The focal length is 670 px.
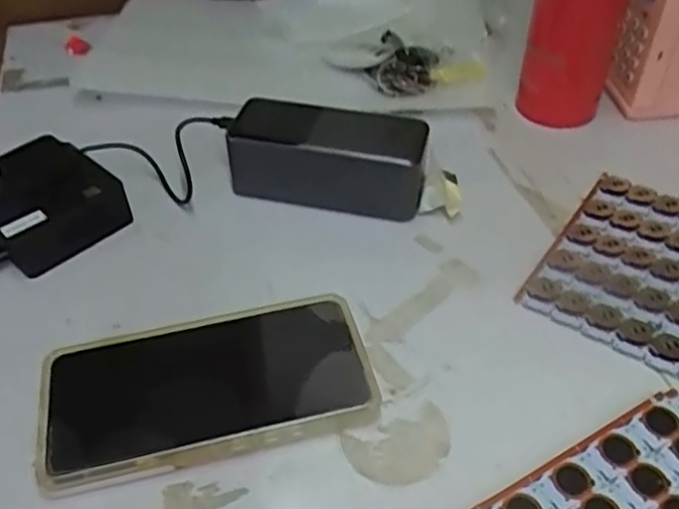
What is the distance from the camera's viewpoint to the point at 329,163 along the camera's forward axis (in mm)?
431

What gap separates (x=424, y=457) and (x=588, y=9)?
1.116 feet

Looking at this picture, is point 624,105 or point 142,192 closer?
point 142,192

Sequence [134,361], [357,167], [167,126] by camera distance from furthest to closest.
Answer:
[167,126] > [357,167] > [134,361]

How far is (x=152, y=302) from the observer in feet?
1.61

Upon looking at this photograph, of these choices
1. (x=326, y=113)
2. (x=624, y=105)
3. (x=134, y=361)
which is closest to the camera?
(x=134, y=361)

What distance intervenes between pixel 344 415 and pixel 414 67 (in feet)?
1.11

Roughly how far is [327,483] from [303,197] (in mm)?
204

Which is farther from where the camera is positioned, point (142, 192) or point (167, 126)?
point (167, 126)

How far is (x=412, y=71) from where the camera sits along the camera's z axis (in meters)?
0.56

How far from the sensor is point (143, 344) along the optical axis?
370 mm

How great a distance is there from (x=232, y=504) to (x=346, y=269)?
0.20m

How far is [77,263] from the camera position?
436mm

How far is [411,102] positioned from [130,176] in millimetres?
236

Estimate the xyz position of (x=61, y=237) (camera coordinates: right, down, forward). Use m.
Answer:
(-0.177, -0.011, 0.425)

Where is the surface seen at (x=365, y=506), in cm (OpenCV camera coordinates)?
(1.2, 11.8, 31.3)

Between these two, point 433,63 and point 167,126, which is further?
point 167,126

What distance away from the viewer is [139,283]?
0.47 meters

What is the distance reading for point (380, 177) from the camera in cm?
42.4

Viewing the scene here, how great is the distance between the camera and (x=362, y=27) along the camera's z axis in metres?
0.73

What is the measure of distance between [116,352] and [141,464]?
7.5 cm

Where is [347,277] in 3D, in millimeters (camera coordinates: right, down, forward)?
(6, 17, 475)

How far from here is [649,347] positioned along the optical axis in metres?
0.37
